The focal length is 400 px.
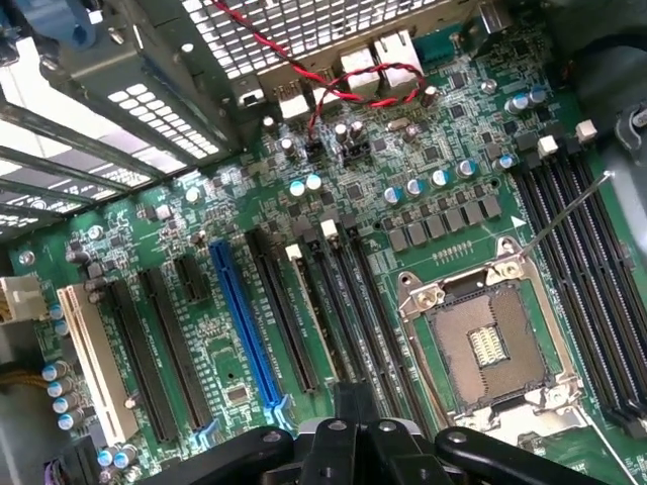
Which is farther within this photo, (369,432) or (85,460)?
(85,460)

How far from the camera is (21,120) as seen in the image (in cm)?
12.2

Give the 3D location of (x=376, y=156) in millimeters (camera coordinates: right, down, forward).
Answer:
(29, -49, 215)

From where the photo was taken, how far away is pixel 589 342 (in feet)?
0.67

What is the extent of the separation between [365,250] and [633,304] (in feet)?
0.46

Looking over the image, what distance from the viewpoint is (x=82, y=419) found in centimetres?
21.7

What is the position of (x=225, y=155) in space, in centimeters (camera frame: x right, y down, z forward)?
(-5.2, -5.0, 21.5)

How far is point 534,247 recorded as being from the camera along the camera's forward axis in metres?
0.21

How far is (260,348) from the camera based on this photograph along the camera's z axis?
0.672 ft

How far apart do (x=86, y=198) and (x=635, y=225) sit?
0.945 ft

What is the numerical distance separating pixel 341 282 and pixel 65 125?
14.0 cm

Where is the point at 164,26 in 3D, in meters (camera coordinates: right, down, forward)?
(-0.053, -0.073, 0.131)

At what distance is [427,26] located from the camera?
0.19 m

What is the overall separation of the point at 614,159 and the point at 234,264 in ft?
0.68

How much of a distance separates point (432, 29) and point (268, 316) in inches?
6.71

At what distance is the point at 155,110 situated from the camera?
142 mm

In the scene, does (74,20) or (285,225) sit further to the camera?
(285,225)

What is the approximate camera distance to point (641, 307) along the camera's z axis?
20.4 cm

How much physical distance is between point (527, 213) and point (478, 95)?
0.07 meters

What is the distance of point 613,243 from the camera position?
0.675 feet

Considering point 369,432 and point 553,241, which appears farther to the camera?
point 553,241
